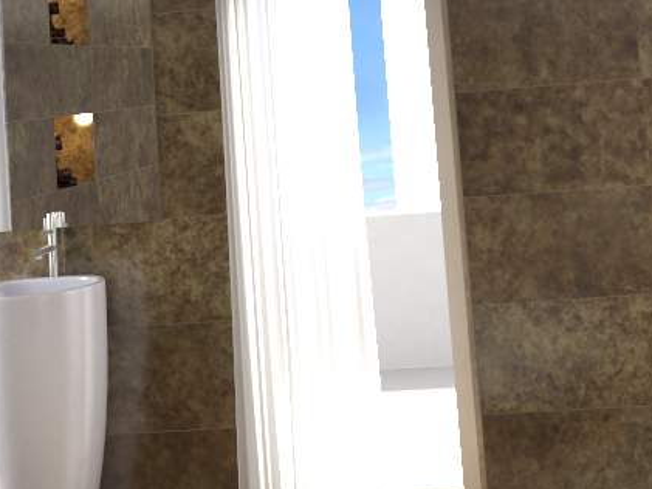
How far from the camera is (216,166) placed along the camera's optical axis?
475 centimetres

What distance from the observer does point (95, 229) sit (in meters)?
4.85

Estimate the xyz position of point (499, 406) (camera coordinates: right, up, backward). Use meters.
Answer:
(0.58, -0.52, -4.71)

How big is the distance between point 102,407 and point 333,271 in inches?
34.2

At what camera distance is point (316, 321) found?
4.72m

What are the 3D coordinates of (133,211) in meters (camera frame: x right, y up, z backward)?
(-0.67, 0.12, -4.81)

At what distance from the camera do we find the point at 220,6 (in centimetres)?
464

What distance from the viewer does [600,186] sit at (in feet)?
15.0

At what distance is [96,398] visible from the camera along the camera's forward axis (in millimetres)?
4636

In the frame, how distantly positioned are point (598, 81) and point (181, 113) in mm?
1451

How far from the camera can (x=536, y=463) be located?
472 cm

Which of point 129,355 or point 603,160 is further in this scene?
point 129,355

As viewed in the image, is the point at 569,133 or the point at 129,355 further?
the point at 129,355

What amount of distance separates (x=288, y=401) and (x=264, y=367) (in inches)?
5.8

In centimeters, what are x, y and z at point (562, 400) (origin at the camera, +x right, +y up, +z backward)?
(79, -50, -468)

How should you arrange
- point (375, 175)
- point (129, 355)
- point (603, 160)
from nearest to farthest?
point (603, 160)
point (129, 355)
point (375, 175)

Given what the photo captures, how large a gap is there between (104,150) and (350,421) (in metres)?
1.25

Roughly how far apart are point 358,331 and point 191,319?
0.59m

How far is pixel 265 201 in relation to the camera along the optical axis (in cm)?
470

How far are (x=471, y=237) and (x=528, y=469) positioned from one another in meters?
0.77

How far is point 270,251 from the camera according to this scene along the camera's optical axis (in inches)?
186

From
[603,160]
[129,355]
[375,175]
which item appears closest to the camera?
[603,160]
